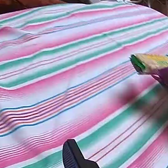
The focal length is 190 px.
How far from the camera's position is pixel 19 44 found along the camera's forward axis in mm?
343

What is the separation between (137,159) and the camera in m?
0.21

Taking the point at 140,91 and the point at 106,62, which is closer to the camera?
the point at 140,91

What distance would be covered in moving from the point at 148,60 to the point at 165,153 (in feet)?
0.62

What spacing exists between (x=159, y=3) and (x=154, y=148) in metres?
1.99

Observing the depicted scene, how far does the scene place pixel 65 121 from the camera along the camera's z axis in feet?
0.77

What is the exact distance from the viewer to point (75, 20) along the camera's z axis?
1.543 ft

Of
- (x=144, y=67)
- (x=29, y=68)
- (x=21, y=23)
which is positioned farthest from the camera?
(x=21, y=23)

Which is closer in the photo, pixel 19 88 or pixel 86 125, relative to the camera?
pixel 86 125

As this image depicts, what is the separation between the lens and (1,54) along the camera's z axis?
312 millimetres

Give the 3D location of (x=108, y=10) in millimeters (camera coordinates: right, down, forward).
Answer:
(90, -231, 582)

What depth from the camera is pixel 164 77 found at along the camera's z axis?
1.119 feet

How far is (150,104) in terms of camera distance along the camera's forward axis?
0.966ft

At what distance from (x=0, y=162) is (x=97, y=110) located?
143mm

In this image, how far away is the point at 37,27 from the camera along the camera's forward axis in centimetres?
41.0

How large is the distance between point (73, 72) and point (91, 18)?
0.797 ft

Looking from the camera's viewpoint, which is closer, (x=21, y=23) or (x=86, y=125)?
(x=86, y=125)

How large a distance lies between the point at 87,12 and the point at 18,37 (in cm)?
24.8

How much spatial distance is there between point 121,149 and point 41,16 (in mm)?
364

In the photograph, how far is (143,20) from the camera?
592 mm

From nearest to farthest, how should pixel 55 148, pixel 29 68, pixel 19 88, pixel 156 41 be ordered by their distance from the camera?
pixel 55 148
pixel 19 88
pixel 29 68
pixel 156 41

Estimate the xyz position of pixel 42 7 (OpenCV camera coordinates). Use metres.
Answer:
(-0.101, -0.207, 0.481)

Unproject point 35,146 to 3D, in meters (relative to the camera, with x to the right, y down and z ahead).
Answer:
(-0.050, 0.069, 0.196)
